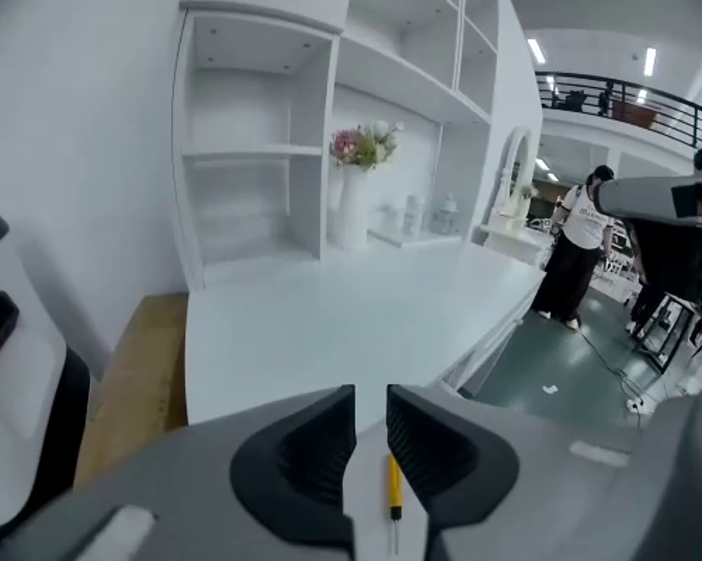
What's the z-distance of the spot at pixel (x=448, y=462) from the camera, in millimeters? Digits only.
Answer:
51
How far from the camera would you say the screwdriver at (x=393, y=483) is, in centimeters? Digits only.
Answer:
24.7
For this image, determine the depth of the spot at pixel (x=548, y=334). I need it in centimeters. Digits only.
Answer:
142.9
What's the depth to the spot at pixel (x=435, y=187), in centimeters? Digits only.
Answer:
88.2
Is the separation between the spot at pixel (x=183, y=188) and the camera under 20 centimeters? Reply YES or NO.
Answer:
NO.
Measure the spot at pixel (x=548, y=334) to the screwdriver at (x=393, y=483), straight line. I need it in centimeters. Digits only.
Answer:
208.6
